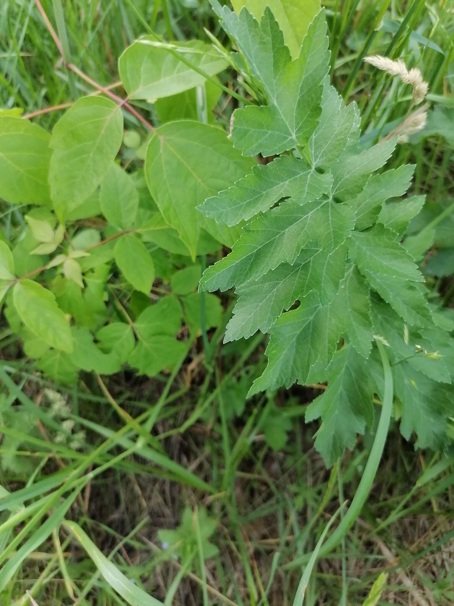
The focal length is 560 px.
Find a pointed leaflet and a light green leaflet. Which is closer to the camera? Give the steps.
Pointed leaflet: at (280, 241), depth ≈ 27.7 cm
Light green leaflet: at (192, 177), depth ≈ 34.4 cm
Depths: 27.7 < 34.4
Closer: pointed leaflet
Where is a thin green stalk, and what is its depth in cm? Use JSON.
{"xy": [369, 466], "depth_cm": 32.8}
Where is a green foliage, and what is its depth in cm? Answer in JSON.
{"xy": [83, 150], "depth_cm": 33.5}
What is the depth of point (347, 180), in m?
0.29
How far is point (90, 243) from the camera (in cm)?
40.5
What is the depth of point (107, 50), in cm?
47.2
